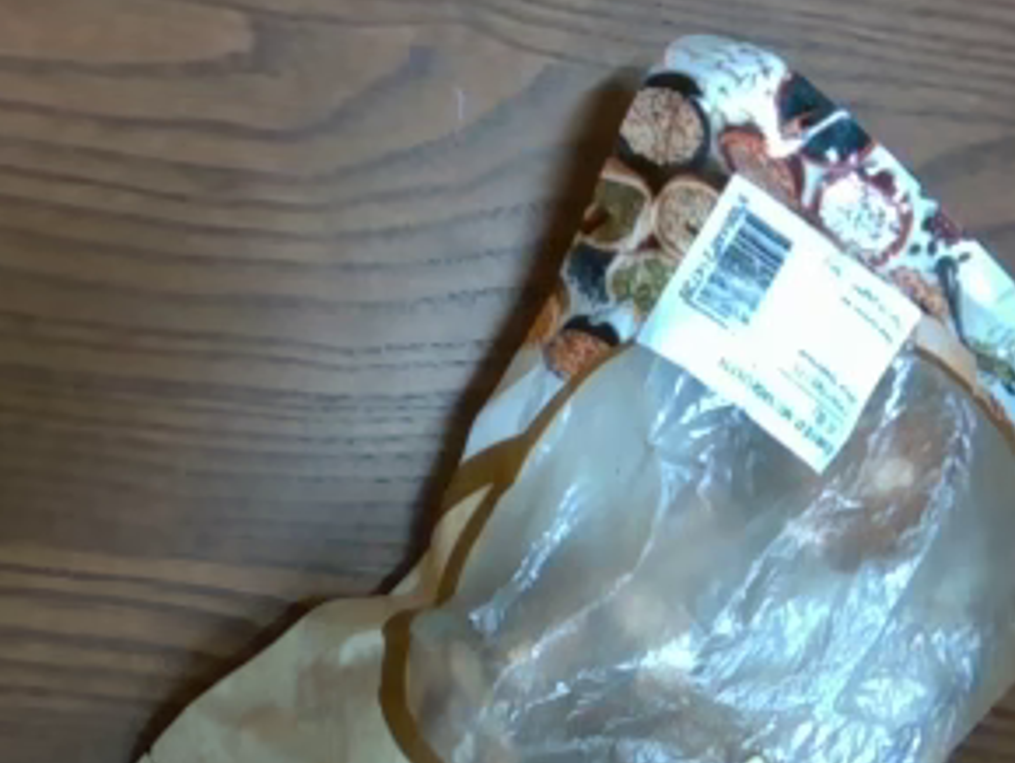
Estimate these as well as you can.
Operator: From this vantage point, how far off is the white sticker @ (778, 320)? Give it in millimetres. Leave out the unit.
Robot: 216
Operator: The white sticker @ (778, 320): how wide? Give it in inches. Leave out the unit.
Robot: 1.8
